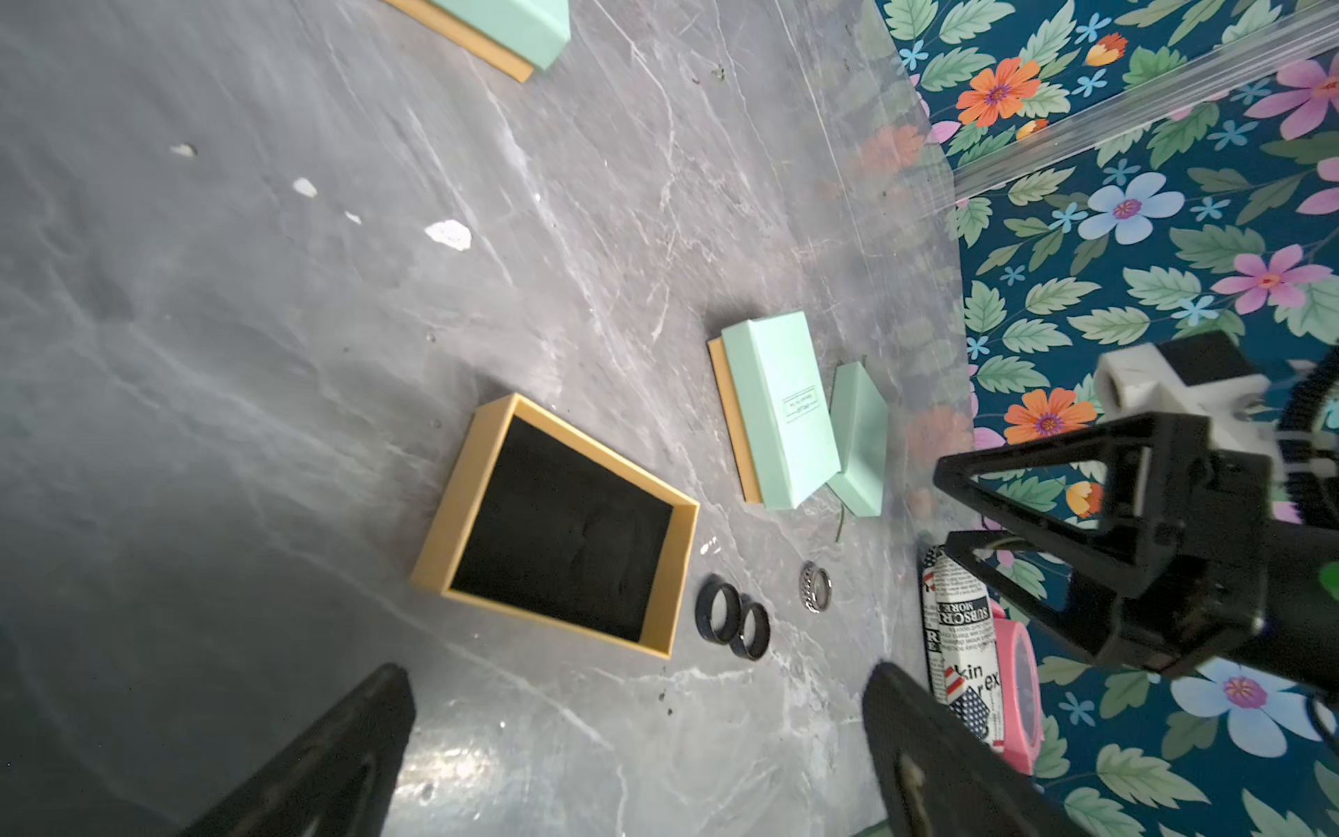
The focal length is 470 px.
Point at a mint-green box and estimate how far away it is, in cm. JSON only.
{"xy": [769, 347], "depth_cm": 20.4}
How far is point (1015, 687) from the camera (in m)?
0.40
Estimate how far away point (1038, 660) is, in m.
0.55
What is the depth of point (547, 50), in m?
0.15
